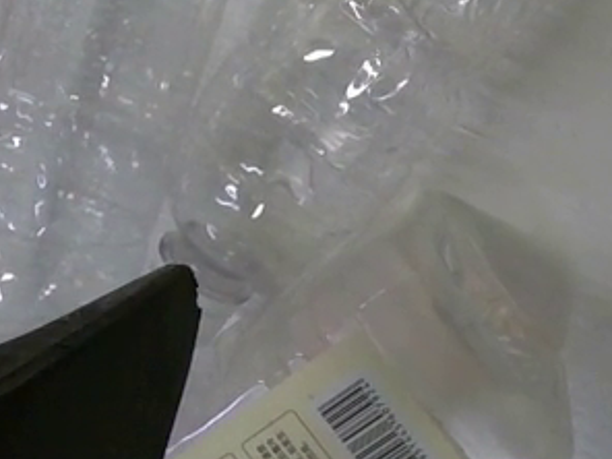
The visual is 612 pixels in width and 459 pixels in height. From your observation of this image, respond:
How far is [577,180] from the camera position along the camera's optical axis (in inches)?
10.10

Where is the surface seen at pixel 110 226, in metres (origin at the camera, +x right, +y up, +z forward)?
(-0.068, 0.002, 0.306)

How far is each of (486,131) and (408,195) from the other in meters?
0.03

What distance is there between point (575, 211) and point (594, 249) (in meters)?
0.01

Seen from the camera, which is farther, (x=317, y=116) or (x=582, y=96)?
(x=317, y=116)

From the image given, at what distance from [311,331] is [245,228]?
8.5 cm

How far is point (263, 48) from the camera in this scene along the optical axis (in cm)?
27.8

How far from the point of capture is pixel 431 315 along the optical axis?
0.682 ft

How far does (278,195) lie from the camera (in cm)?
28.6

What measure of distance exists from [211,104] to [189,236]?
48mm

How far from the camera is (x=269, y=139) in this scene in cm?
28.3

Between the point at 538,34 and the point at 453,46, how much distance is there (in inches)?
1.10

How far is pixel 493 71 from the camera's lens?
25.7cm

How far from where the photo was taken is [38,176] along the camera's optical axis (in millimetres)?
311

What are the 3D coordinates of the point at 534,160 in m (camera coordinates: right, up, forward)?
(0.075, 0.023, 0.259)

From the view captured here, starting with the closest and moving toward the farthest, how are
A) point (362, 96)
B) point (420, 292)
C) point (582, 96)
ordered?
point (420, 292), point (582, 96), point (362, 96)

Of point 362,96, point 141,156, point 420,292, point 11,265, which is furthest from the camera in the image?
point 11,265

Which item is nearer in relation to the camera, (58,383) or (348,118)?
(58,383)

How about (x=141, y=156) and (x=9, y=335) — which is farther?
(x=9, y=335)

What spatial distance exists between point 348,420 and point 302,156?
103 millimetres

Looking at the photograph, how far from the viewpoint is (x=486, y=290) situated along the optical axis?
258 mm

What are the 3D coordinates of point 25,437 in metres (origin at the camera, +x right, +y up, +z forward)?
(-0.031, -0.023, 0.099)

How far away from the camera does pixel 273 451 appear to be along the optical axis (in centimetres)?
21.6
